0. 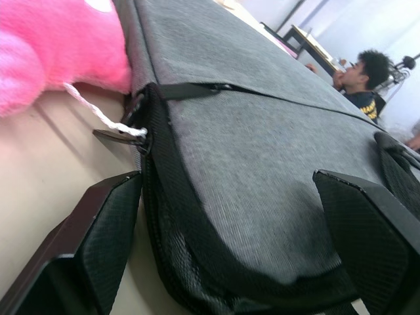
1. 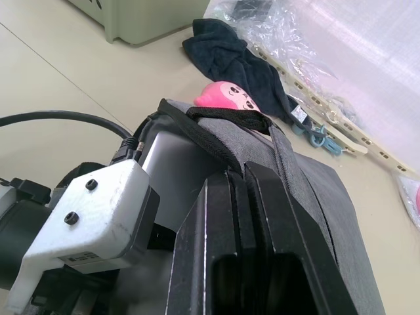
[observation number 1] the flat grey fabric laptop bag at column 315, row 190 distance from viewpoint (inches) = 5.3
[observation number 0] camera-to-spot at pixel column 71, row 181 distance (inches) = 3.9
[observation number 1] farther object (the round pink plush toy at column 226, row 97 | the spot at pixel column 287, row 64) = spot at pixel column 287, row 64
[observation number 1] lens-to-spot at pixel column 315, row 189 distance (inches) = 5.4
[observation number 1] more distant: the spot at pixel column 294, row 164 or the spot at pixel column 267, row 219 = spot at pixel column 294, row 164
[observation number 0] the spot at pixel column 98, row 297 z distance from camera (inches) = 2.4
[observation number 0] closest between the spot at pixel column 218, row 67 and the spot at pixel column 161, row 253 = spot at pixel column 161, row 253
